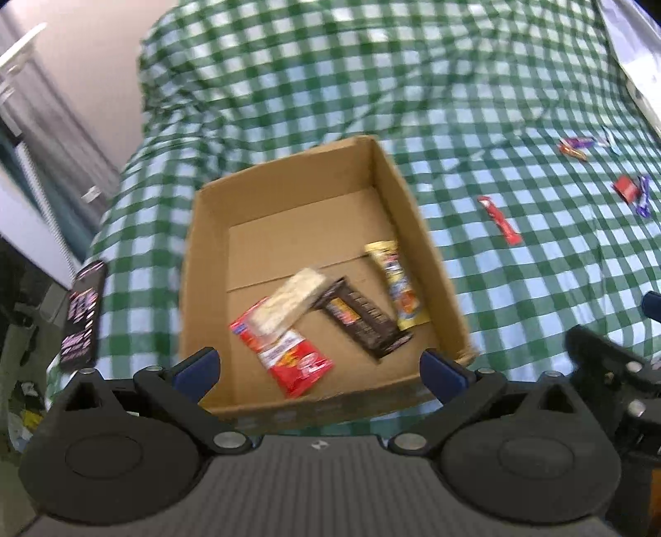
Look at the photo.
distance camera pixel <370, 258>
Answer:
41.7 centimeters
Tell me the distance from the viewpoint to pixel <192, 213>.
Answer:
40.5 centimeters
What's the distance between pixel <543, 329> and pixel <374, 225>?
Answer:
28.3 centimeters
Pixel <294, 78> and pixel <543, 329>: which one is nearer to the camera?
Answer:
pixel <543, 329>
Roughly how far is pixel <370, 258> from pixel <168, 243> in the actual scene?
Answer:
28.3 centimeters
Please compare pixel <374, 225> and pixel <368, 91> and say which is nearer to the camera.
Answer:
pixel <374, 225>
